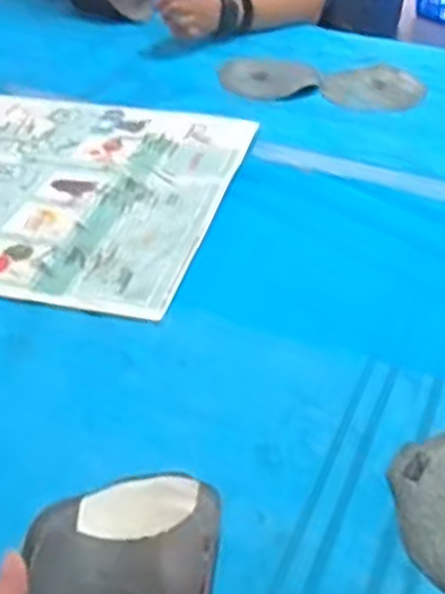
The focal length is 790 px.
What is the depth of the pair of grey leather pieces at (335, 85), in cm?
116.5
